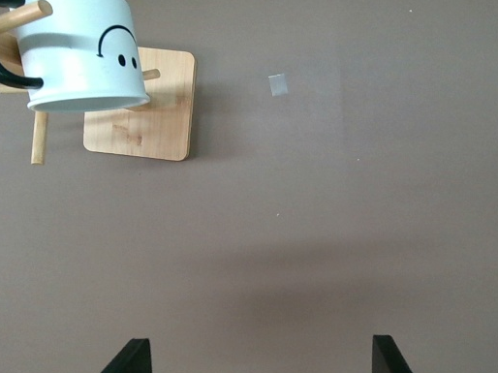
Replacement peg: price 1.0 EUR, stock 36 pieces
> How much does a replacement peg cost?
1.0 EUR
> Could you tell me how far to the left or right the cup seen at x=77, y=44 is from the fingers, in cm?
Left: 14.9 centimetres.
> Along the approach vector, what's the offset from the TCP to the cup seen at x=77, y=44, in cm?
~13.1 centimetres.
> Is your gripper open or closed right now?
It's open
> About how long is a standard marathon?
About 42.2 kilometres
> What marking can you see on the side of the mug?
It has a simple black face drawn on it, with two oval eyes and a curved smile, seen upside down.
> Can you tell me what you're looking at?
I see a white mug with a smiley face hanging upside down on a wooden peg stand, on a plain grey-brown surface with a small pale square on it, and my two dark gripper fingers at the bottom edge.
